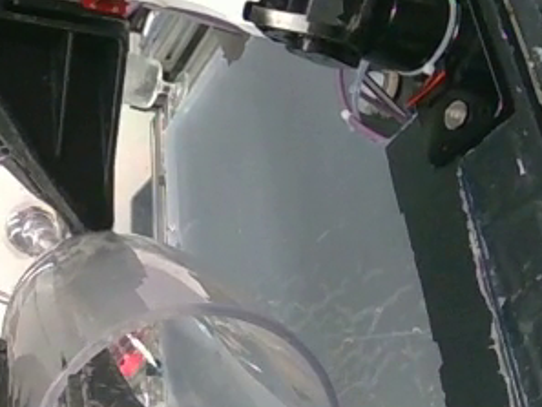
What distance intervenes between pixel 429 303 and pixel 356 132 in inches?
7.25

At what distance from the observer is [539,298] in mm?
501

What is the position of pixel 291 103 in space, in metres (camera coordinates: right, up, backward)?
(0.015, 0.099, -0.822)

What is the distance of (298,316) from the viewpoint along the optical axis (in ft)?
2.360

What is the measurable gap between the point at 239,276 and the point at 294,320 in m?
0.128

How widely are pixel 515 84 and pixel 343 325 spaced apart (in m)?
0.221

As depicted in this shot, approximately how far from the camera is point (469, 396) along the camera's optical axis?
1.718 ft

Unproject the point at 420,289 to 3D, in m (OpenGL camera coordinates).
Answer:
(0.099, -0.061, -0.587)

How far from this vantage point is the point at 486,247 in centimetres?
54.6

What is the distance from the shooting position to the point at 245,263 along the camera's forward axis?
83.1 centimetres

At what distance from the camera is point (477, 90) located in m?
0.580

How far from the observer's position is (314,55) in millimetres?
568

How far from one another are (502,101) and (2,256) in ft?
1.199

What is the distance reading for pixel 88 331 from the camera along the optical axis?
0.127m

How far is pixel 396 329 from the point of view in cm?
59.7

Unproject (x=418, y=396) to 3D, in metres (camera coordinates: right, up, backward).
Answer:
(0.095, -0.131, -0.561)
